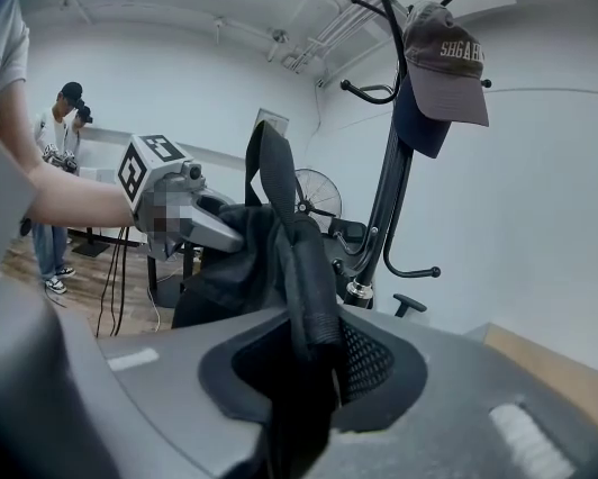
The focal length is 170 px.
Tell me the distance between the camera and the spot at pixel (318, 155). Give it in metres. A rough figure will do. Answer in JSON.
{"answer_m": 2.2}
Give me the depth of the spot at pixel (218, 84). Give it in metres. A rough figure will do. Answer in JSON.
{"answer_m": 1.6}
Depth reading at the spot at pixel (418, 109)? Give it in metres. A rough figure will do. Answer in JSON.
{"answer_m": 0.2}
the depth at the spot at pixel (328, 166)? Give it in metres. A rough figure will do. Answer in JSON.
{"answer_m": 1.9}
